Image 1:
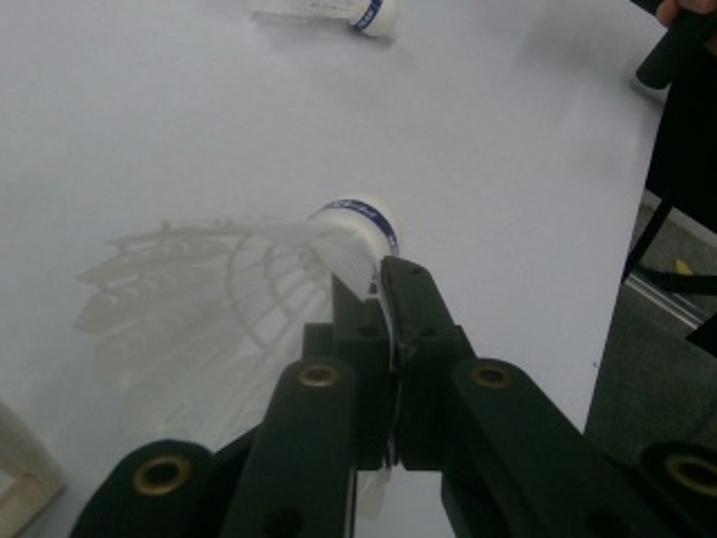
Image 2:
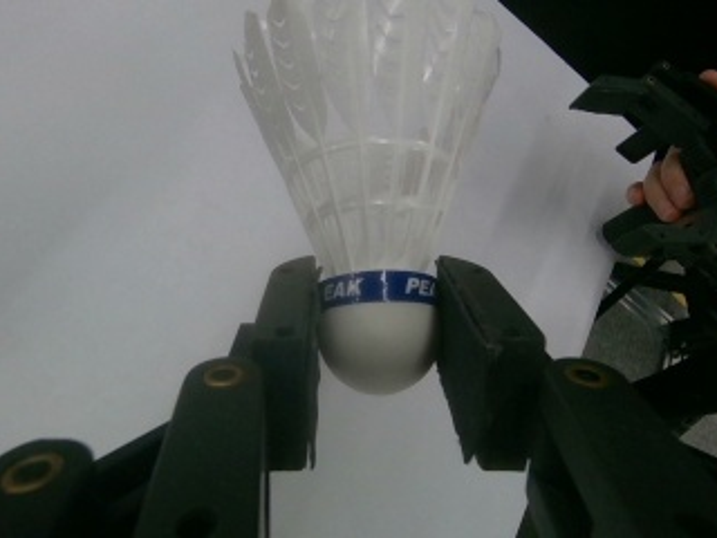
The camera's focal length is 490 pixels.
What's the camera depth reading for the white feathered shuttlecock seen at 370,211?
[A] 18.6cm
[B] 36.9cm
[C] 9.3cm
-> C
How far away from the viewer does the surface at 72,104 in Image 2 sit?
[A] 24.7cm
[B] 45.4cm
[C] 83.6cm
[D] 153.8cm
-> A
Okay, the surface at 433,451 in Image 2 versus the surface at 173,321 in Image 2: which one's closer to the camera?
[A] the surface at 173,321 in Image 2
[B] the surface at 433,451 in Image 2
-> A
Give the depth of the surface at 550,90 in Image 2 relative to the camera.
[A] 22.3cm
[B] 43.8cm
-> B
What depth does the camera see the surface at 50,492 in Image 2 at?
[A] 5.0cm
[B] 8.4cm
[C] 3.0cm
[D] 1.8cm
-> A
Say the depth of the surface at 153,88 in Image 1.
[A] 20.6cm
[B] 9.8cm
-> A
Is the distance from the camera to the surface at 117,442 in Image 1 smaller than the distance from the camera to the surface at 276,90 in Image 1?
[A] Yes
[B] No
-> A
